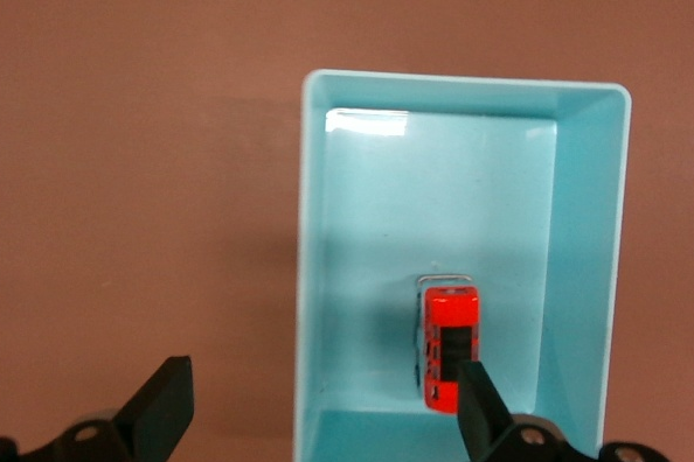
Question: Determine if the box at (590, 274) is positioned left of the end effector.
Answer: no

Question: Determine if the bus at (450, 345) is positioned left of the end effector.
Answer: no

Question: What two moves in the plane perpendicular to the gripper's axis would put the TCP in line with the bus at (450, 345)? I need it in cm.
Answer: right by 8.8 cm, down by 7.8 cm

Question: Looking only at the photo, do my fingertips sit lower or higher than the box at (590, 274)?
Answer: lower

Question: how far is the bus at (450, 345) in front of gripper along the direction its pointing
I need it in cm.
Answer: 19.9 cm

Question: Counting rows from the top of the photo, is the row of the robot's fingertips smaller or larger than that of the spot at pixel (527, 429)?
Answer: smaller

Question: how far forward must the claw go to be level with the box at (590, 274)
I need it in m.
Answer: 0.198 m

